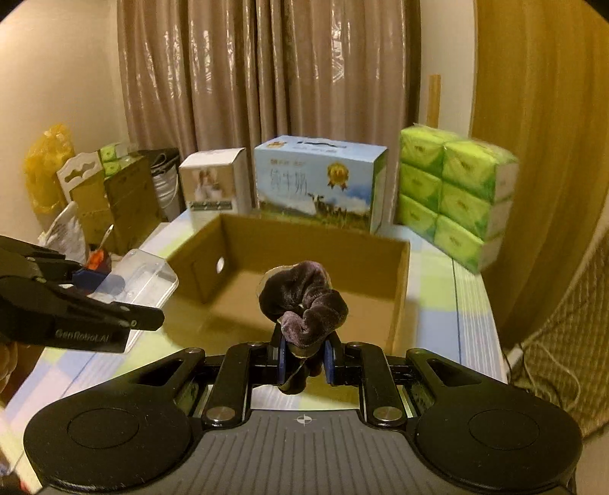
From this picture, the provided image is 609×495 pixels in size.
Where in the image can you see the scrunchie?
[305,301]

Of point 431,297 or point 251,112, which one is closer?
point 431,297

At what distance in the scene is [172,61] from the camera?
4.008ft

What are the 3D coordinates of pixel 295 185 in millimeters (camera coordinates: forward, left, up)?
(602, 17, 170)

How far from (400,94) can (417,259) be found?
1.008 metres

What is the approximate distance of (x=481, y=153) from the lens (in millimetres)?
413

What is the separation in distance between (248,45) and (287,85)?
313 millimetres

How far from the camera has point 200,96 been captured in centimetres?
134.1

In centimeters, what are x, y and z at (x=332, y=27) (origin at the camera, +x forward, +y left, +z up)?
(99.8, -13.3, 111.8)

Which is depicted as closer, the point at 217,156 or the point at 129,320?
the point at 129,320

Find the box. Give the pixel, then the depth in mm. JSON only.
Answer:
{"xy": [400, 289], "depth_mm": 340}

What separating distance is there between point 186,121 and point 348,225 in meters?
1.368

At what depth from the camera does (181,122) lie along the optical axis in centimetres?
141.9

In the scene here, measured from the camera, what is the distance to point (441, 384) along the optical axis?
0.065 meters

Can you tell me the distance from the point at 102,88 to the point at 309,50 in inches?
57.53

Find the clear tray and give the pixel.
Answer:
(149, 274)

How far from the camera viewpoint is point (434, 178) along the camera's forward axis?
544mm

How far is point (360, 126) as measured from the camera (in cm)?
132.0

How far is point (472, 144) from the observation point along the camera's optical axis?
44.6 centimetres

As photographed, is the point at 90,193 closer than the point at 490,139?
No
